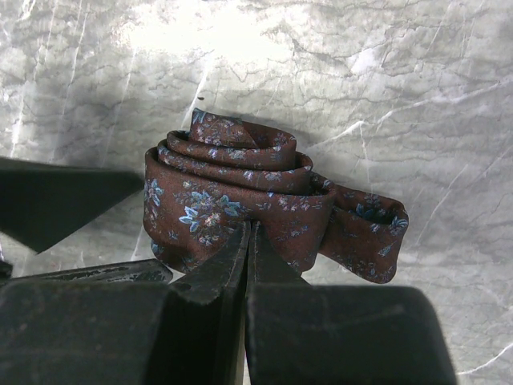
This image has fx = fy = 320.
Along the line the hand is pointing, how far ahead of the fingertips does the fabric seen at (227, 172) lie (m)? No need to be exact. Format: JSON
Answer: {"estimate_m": 0.01}
